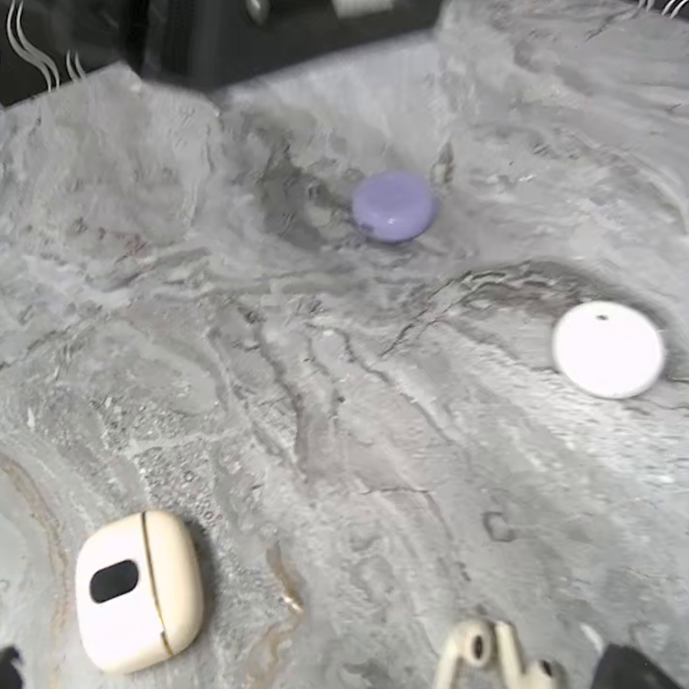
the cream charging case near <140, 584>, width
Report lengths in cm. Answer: about 4.5 cm
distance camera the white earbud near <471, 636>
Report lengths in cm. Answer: about 21.2 cm
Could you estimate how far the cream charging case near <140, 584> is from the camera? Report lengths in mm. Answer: about 218 mm
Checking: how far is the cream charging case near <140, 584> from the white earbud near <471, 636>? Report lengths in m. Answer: about 0.121 m
